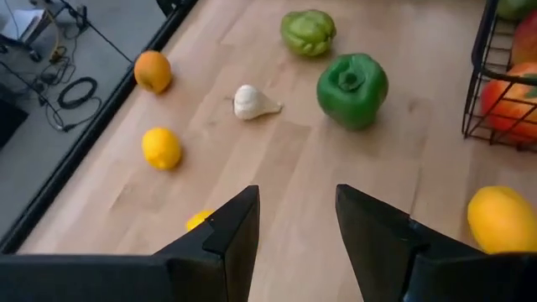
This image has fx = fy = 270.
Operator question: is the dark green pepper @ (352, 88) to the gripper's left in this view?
No
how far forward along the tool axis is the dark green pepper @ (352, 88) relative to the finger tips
Along the gripper's pointing direction, the dark green pepper @ (352, 88) lies ahead of the fingertips by 0.207 metres.
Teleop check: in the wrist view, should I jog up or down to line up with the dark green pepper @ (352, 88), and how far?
In the gripper's frame, the dark green pepper @ (352, 88)'s up/down displacement from the approach line is 0.021 metres up.
